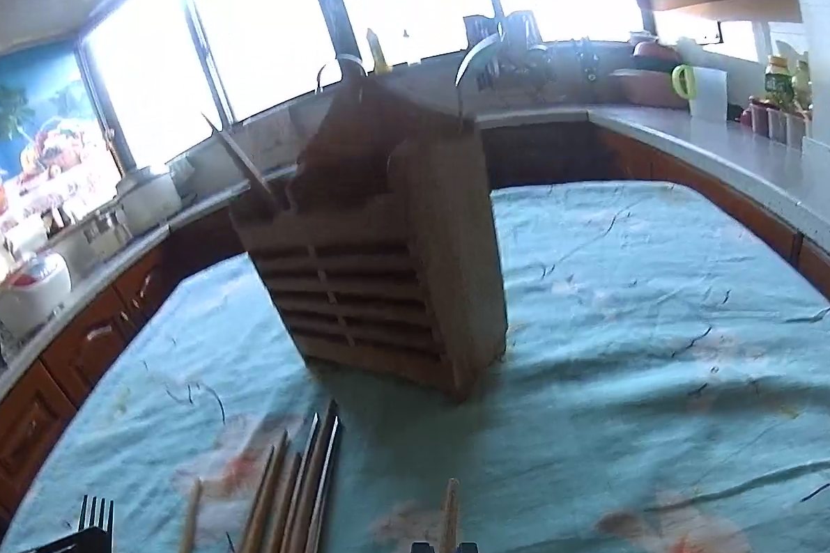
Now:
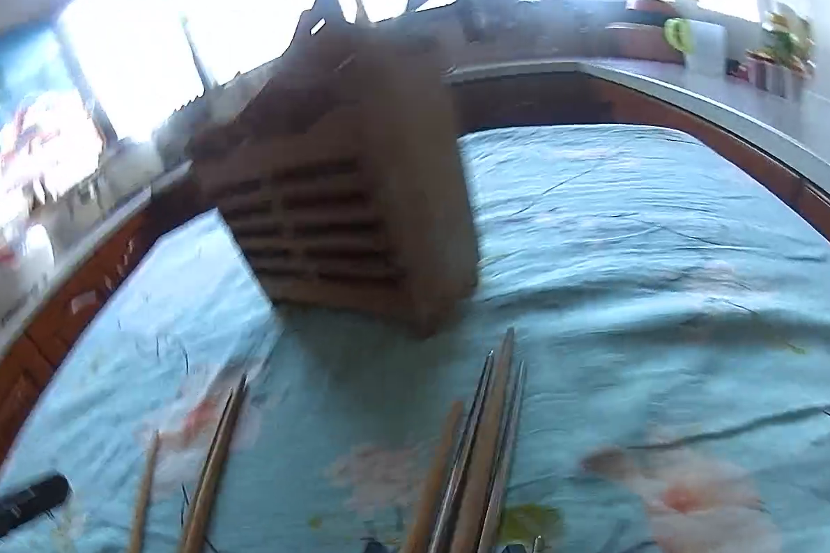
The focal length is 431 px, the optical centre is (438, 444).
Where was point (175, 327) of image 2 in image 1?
[208, 376]
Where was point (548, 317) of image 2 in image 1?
[569, 388]
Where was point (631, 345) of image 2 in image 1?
[643, 415]
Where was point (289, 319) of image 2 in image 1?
[324, 377]
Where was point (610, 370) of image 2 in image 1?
[624, 439]
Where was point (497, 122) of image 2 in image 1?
[510, 176]
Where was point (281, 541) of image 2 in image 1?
out of view
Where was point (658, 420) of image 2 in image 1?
[666, 484]
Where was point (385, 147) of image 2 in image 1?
[430, 232]
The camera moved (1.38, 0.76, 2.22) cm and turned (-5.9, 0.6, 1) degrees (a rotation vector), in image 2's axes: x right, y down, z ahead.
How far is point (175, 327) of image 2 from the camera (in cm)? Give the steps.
In image 1: (208, 376)
Lens distortion: too large to triangulate
Depth: about 30.6 cm
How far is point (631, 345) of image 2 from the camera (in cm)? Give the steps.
In image 1: (643, 415)
Lens distortion: too large to triangulate
Depth: about 17.5 cm
